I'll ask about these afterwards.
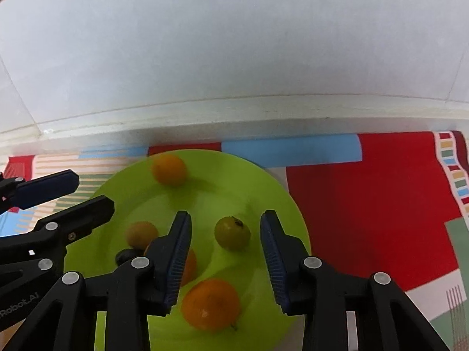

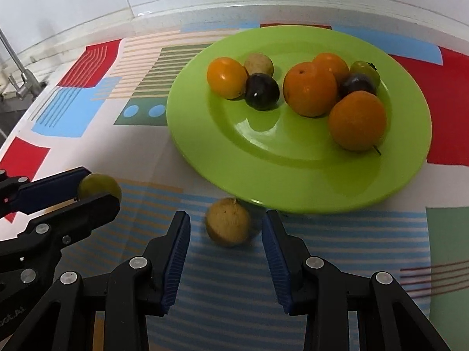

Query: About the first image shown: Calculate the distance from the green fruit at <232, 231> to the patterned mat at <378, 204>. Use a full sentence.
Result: The segment joining the green fruit at <232, 231> and the patterned mat at <378, 204> has a length of 150 millimeters.
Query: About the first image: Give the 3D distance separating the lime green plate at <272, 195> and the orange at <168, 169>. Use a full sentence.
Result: The Euclidean distance from the lime green plate at <272, 195> to the orange at <168, 169> measures 102 millimeters.
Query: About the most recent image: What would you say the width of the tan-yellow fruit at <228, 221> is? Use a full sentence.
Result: For the tan-yellow fruit at <228, 221>, the width is 25 millimeters.
